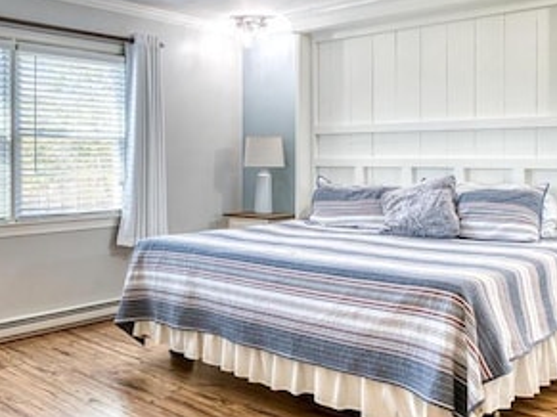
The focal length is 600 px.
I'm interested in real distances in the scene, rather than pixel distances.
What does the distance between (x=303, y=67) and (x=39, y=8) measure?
2256 mm

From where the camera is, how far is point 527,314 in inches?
117

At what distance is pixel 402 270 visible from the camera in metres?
2.78

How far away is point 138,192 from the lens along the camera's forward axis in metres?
4.64

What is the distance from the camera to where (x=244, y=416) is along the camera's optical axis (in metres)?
2.97

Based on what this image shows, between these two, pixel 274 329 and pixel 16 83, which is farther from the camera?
pixel 16 83

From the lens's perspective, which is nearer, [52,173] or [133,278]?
[133,278]

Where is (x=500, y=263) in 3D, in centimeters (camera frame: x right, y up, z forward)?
(99, -24, 304)

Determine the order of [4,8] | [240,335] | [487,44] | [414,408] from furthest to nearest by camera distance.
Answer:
[487,44], [4,8], [240,335], [414,408]

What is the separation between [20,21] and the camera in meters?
3.84

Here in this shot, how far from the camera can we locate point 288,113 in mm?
5502

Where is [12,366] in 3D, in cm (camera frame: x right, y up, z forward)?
(-160, -95, 345)

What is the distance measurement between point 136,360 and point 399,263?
1743 millimetres

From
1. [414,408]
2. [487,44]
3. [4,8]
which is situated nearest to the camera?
[414,408]

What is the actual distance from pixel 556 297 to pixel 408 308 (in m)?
1.12

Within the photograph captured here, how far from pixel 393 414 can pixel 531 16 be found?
297 centimetres

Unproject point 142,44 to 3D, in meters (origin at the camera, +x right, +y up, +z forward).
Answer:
(-1.10, 1.31, 4.63)

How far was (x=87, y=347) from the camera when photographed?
391cm

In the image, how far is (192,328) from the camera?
10.8 ft

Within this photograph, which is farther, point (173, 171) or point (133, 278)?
point (173, 171)

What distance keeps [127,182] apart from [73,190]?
44 cm

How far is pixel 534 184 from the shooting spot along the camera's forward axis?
435 centimetres

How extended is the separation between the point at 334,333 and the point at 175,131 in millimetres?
2902
